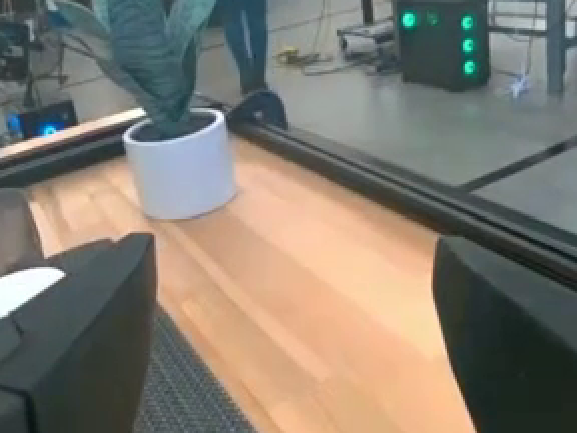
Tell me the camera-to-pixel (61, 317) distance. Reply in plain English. In camera coordinates, pixel (61, 317) has a depth of 73 millimetres.
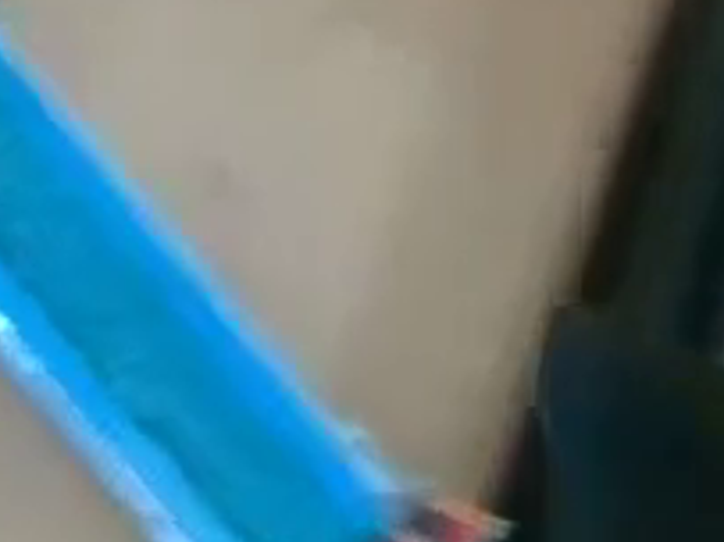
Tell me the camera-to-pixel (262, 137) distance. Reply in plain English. In camera coordinates, pixel (262, 137) has a depth of 182 millimetres.
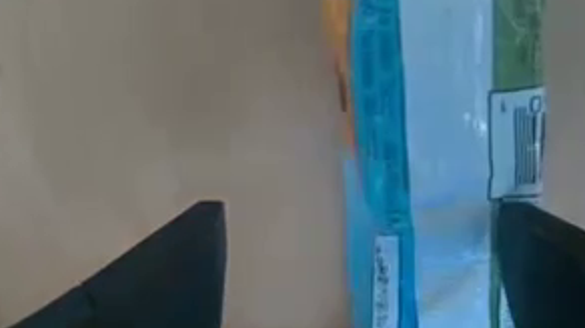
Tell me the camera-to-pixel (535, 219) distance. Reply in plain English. In camera coordinates, pixel (535, 219) has a depth of 95 millimetres.
